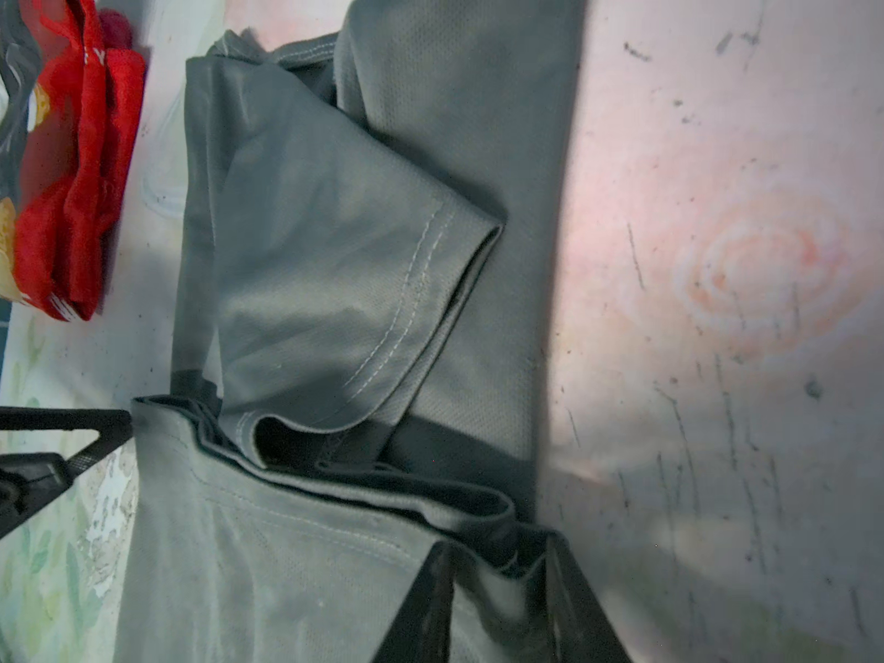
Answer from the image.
[request] With depth held fixed, what translation aligns the gripper with the red t-shirt seen at <85, 172>? Report lengths in centimeters. Roughly is fine. Format: JSON Count right and up as positive.
[reply] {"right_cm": -28, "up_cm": 7}
[request] If the hand keeps moving straight where it points, how far until the fingertips are level with the red t-shirt seen at <85, 172>? Report lengths in centimeters. Roughly is fine. Format: JSON
[reply] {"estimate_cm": 22}
